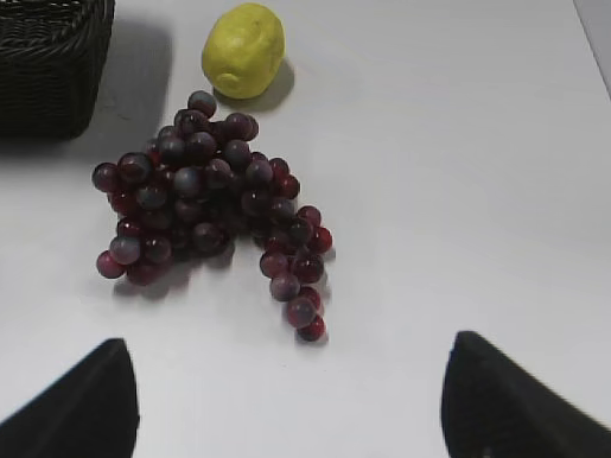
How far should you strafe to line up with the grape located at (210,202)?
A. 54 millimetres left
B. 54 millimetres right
A
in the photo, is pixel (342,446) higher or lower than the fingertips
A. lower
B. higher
A
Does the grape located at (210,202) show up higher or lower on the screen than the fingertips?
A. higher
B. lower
A
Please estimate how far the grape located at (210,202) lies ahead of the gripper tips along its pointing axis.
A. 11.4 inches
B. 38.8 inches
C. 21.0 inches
A
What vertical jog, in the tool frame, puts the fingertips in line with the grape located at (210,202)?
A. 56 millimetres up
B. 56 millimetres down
B
